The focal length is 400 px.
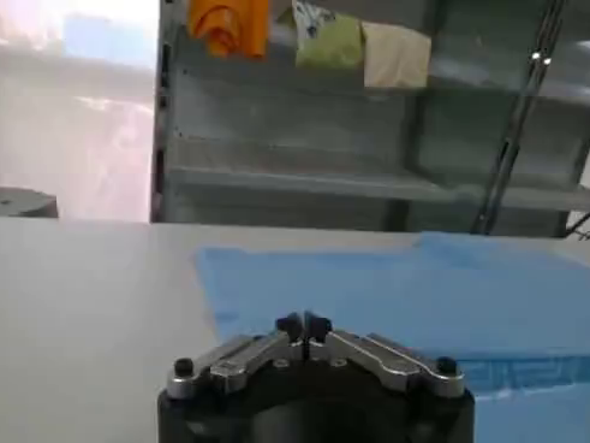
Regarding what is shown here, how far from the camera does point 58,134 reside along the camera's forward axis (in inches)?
53.85

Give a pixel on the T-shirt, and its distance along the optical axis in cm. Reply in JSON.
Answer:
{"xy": [457, 301], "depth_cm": 40.6}

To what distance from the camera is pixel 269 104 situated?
135.6cm

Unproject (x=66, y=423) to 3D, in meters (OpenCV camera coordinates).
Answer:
(-0.122, 0.107, 0.203)

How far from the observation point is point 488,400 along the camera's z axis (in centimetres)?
27.7

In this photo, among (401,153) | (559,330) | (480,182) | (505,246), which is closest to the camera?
(559,330)

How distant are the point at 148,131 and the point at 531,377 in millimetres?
1402

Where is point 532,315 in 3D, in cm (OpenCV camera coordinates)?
(23.3, 9.3, 39.6)

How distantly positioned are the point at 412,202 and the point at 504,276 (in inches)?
41.72

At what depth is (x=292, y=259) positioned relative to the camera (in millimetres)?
441

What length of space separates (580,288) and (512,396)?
284 mm

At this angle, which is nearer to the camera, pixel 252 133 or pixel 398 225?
pixel 252 133

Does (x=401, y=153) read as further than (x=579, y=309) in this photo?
Yes

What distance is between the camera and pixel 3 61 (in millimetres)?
1265

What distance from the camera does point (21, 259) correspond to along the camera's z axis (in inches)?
13.67

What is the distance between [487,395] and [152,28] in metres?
1.430

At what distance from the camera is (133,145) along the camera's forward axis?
4.707 ft

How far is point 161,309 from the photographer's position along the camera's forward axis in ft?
1.027
